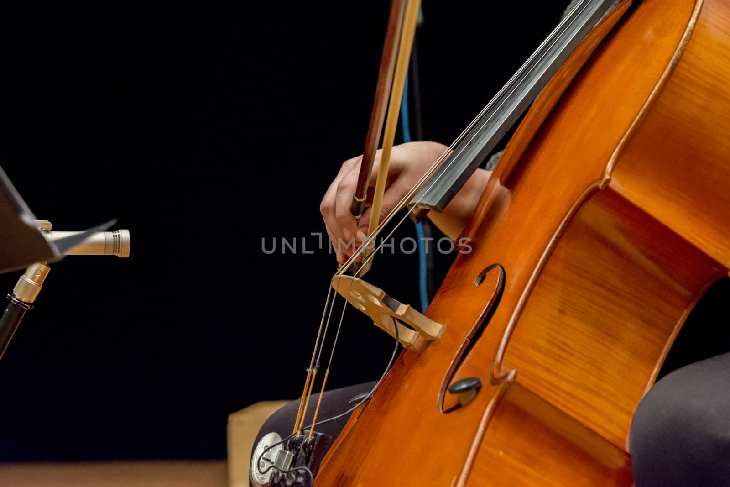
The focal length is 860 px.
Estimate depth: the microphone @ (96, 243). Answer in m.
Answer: It's 0.785 m away.
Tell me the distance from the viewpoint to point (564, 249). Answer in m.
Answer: 0.745 m from the camera.
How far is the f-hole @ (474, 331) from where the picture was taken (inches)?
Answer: Looks like 29.5 in.
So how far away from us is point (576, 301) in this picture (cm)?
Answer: Around 74.1 cm.
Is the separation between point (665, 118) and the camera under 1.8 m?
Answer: Yes.
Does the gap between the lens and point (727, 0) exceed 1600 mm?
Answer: No.
